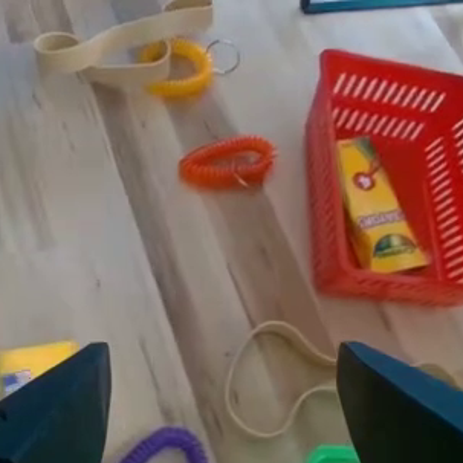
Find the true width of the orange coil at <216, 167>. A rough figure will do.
3 cm
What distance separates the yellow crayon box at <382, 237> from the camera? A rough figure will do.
30 cm
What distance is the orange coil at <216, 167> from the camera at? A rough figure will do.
32 cm
